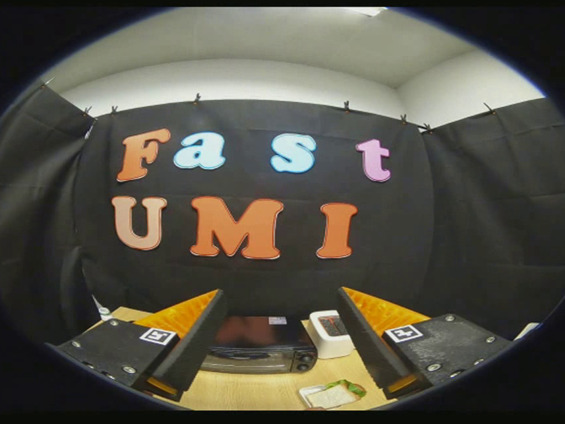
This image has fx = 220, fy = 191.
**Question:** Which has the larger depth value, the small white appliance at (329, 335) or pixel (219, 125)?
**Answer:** pixel (219, 125)

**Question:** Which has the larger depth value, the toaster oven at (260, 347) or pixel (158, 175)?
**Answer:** pixel (158, 175)

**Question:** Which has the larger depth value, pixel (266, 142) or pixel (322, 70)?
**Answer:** pixel (322, 70)

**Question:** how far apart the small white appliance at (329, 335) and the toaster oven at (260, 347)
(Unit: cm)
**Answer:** 23.8 cm

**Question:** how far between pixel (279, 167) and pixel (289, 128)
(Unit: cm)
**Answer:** 22.1 cm

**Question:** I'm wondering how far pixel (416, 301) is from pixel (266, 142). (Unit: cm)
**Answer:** 121.6 cm

